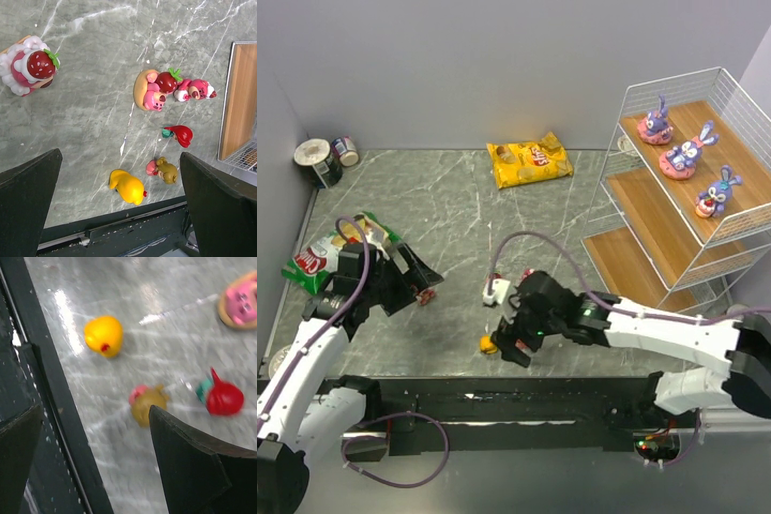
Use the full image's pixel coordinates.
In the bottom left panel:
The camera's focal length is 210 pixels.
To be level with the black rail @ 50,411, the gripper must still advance 6 centimeters.
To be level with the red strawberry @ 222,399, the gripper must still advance 3 centimeters.
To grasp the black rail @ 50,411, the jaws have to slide left.
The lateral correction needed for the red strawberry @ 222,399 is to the right.
